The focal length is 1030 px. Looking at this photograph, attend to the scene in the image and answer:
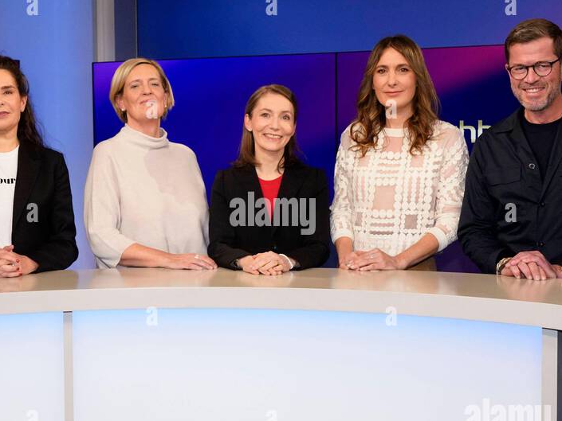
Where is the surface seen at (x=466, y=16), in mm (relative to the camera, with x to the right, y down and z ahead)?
(1021, -1067, 5723)

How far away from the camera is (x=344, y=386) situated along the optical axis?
247cm

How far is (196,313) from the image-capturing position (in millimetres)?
2543

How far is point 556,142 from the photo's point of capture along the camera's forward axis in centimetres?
305

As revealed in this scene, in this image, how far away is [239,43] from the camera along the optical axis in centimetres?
621

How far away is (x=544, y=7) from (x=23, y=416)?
397cm

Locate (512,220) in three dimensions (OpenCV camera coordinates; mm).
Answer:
(687, 29, 3071)

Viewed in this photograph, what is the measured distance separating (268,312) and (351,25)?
146 inches

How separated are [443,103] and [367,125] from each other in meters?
1.76

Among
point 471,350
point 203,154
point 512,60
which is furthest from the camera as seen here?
point 203,154

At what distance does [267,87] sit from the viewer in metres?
3.18

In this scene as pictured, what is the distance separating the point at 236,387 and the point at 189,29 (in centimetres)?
412

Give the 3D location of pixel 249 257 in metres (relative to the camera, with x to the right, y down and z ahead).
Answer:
(-0.09, 0.13, 2.86)

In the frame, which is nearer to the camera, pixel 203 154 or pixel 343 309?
pixel 343 309

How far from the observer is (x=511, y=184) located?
9.97 ft

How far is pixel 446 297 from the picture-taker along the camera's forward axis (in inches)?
90.9

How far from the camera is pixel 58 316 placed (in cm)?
254

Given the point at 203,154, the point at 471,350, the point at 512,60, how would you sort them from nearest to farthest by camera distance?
the point at 471,350 < the point at 512,60 < the point at 203,154

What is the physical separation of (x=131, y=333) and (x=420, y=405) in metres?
0.73

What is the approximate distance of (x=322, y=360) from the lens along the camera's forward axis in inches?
97.7

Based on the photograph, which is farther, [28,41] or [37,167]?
[28,41]

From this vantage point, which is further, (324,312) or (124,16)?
(124,16)

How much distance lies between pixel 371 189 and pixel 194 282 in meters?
0.85
